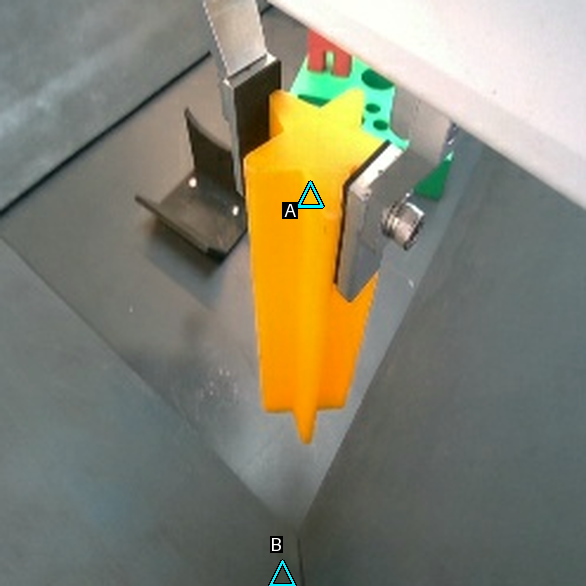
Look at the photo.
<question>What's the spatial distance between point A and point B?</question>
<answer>around 224 millimetres</answer>
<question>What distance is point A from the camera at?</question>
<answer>around 121 millimetres</answer>
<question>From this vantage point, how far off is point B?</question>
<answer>around 262 millimetres</answer>
